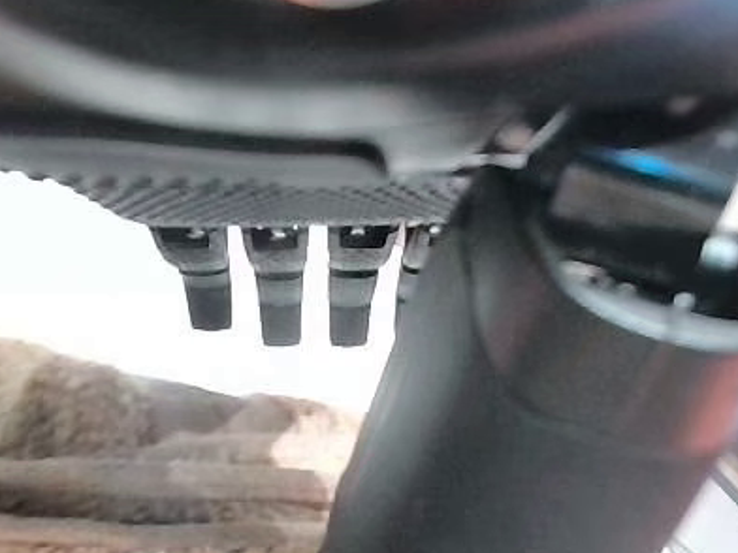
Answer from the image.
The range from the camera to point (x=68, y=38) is 4.8 centimeters.
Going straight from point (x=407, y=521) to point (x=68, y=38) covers 5.5 centimeters.
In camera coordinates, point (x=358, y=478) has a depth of 6.6 centimeters.
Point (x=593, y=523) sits 5.2 centimeters from the camera.
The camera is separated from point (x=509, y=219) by 5.3 centimeters.
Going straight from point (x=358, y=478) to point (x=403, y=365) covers 1.7 centimeters.
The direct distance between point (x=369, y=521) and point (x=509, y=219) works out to 3.7 centimeters.
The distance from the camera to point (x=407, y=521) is 5.8 centimeters.
